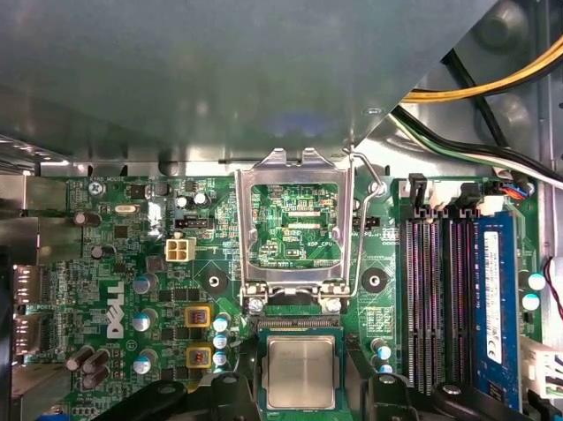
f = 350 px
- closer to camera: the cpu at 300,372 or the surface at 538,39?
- the cpu at 300,372
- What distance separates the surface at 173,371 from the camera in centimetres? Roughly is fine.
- 16 cm
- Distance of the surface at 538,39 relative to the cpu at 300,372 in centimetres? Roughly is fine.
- 21 cm
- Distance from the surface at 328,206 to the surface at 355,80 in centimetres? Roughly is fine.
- 9 cm
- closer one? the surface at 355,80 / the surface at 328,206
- the surface at 355,80
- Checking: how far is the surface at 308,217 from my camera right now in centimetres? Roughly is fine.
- 17 cm
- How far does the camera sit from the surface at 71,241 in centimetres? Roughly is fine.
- 16 cm
